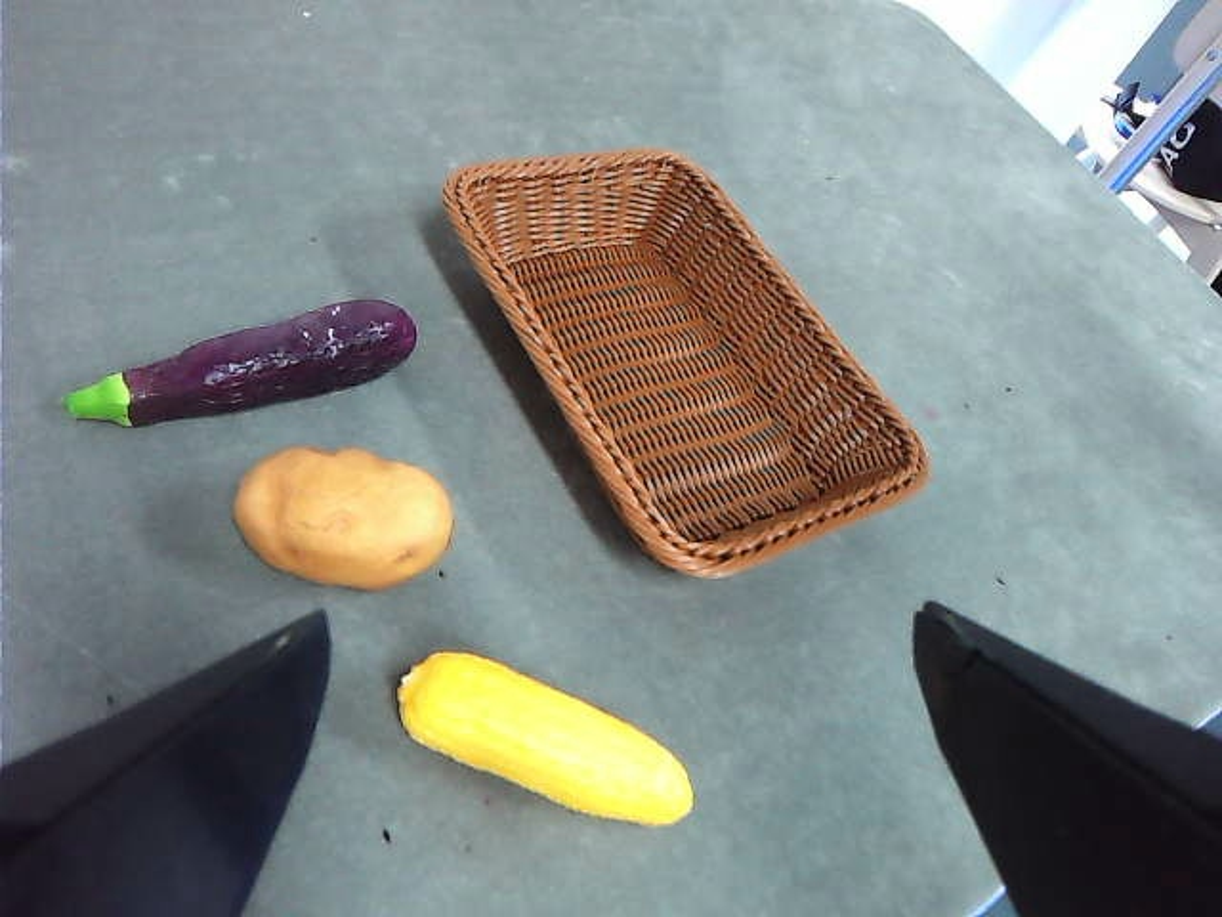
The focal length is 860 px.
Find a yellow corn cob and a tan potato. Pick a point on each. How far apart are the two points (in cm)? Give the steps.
Yellow corn cob: at (545, 734), depth: about 36.5 cm
Tan potato: at (346, 518), depth: about 37.5 cm
Gap across the image: about 12.5 cm
Depth gap = 37.5 - 36.5 = 1.0 cm
Distance = sqrt(gap across the image^2 + depth gap^2) = sqrt(12.5^2 + 1.0^2) = 12.5 cm
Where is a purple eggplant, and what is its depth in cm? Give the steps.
Location: (254, 362)
Edges: (232, 333), (252, 407)
Span in pixels = sqrt((252 - 232)^2 + (407 - 333)^2) = 77 px
Real span: about 3.8 cm
Distance = focal length * real span / span in pixels = 860 * 3.8 / 77 = 42.4 cm
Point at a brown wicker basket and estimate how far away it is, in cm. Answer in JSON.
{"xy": [673, 348], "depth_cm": 57.2}
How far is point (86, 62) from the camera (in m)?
0.568
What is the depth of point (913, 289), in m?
0.719
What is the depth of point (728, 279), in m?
0.583
